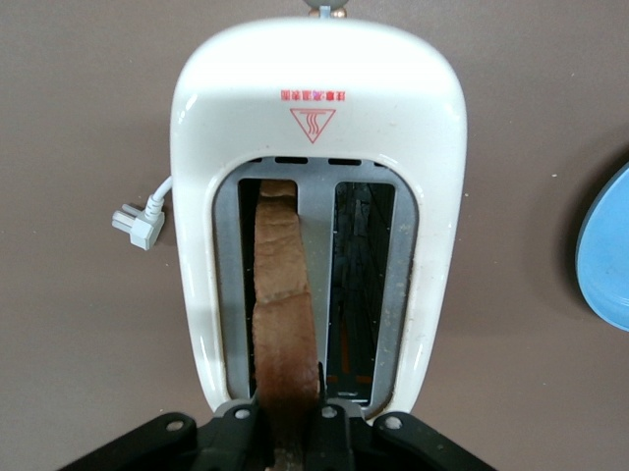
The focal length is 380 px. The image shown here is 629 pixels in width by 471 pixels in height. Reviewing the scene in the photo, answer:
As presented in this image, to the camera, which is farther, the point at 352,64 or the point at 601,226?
the point at 601,226

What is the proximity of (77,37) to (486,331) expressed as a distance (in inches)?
17.16

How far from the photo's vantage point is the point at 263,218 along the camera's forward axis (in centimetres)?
16.2

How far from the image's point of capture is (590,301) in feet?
1.097

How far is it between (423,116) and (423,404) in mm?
369

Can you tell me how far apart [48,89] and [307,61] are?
10.47 inches

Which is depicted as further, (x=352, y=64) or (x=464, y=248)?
(x=464, y=248)

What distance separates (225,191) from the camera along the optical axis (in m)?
0.162

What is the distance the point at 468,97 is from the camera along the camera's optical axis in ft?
0.964

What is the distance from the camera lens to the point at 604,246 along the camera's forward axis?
1.091ft

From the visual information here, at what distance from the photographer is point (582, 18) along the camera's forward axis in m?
0.270

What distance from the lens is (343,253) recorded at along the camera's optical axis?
7.57 inches

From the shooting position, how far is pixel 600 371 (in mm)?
398

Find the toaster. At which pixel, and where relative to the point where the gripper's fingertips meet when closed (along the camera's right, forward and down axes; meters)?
[197, 215], offset (-0.042, 0.000, -0.073)

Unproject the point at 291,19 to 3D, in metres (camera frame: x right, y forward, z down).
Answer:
(-0.010, 0.142, -0.083)

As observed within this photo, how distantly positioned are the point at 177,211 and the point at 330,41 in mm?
94

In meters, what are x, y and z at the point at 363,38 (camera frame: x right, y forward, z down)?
(0.017, 0.139, -0.074)

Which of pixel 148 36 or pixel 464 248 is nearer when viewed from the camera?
pixel 148 36
